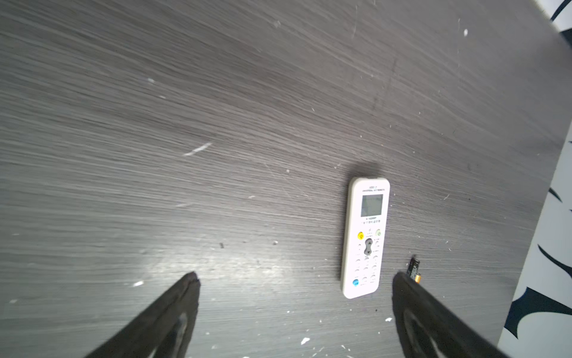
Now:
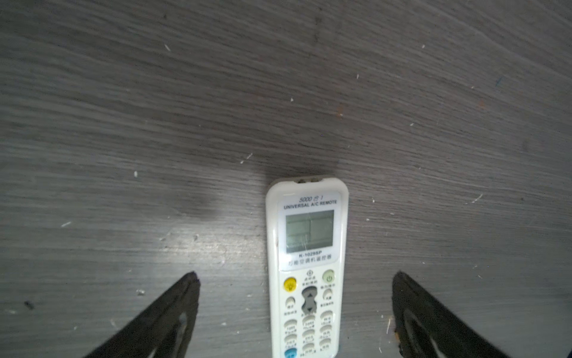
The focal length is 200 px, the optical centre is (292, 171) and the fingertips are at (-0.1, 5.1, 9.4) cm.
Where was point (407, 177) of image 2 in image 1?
[411, 181]
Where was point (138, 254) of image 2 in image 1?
[279, 218]
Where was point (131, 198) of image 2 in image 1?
[283, 184]
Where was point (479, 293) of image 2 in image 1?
[450, 261]
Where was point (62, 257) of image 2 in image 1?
[244, 216]
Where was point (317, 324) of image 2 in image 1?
[370, 264]
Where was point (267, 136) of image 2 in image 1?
[348, 154]
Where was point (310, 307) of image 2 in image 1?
[368, 251]
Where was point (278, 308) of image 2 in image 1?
[353, 251]
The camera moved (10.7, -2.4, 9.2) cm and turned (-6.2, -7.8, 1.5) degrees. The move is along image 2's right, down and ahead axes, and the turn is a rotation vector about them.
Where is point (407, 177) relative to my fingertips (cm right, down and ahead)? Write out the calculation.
Match in image 1: (411, 181)
Lens distortion: small
Without the rotation = (411, 181) rotated by (6.2, 7.8, -1.5) degrees = (452, 155)
Disparity in x = 452 − 407 = 45 px
Pixels from centre = 452 − 292 = 160 px
Depth = (focal length × move right − pixels from centre × move ahead) / disparity = (200 × 10.7 − 160 × 9.2) / 45 = (2140 − 1472) / 45 = 668 / 45 = 14.8 cm
Right of the camera = (x − centre x) × depth / focal length = (407 − 292) × 14.8 / 200 = 8.5 cm
Down from the camera = (y − centre y) × depth / focal length = (177 − 171) × 14.8 / 200 = 0.4 cm
Offset = (right, down, depth) − fingertips = (8.5, 0.4, 14.8) − (-0.1, 5.1, 9.4) = (8.6, -4.7, 5.4) cm
Is that point where the fingertips would close? no
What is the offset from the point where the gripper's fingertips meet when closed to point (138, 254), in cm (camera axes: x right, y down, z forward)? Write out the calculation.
Match in image 1: (279, 218)
Lens distortion: small
Without the rotation = (279, 218) rotated by (6.2, 7.8, -1.5) degrees = (307, 196)
Disparity in x = 307 − 138 = 169 px
Pixels from centre = 307 − 292 = 15 px
Depth = (focal length × move right − pixels from centre × move ahead) / disparity = (200 × 10.7 − 15 × 9.2) / 169 = (2140 − 138) / 169 = 2002 / 169 = 11.8 cm
Right of the camera ≈ -9.1 cm
Down from the camera ≈ 4.6 cm
Offset = (right, down, depth) − fingertips = (-9.1, 4.6, 11.8) − (-0.1, 5.1, 9.4) = (-9.0, -0.5, 2.4) cm
Is that point where the fingertips would close? no
